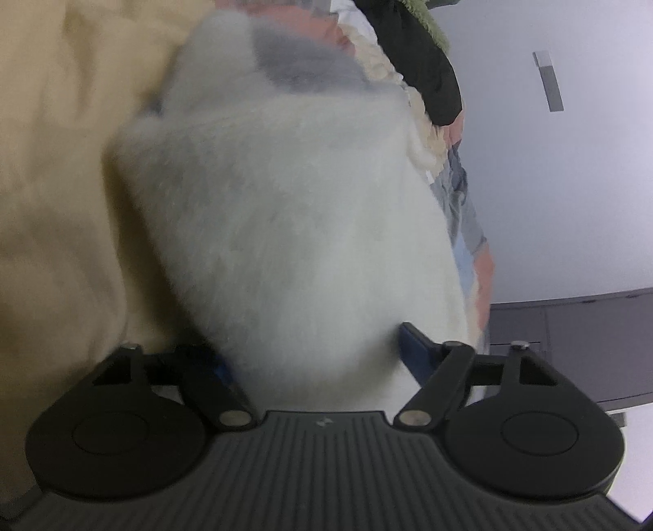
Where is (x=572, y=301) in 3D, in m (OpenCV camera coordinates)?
(1.634, 0.288, 1.531)

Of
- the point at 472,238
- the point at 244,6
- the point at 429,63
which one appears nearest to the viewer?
the point at 244,6

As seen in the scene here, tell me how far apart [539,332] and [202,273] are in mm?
1972

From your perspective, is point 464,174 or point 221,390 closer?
point 221,390

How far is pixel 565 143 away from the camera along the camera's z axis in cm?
121.0

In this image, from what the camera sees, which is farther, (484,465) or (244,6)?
(244,6)

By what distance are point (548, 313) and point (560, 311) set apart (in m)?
0.089

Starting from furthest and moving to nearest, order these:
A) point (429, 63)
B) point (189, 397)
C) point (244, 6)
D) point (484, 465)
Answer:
point (429, 63) → point (244, 6) → point (189, 397) → point (484, 465)

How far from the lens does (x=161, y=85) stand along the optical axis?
0.097 m

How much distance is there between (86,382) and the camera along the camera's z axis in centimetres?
6.1

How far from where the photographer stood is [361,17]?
1.047 feet

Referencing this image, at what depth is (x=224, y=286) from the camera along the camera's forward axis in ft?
0.306

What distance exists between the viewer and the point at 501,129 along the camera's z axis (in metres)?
1.366

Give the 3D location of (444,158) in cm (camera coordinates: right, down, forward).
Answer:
(26.1, -22.4, 62.4)

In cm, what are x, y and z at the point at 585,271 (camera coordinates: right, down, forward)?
(167.1, 8.7, 145.2)

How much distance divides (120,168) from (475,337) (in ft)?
2.769

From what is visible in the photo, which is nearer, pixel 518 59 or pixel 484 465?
pixel 484 465

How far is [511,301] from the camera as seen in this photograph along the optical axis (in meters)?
1.817

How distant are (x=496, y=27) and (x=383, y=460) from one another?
1.844 meters

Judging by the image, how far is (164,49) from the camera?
0.314 ft

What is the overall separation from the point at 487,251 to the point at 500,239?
3.526 ft

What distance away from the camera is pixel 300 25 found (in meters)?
0.198

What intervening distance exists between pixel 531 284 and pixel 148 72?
2.152m
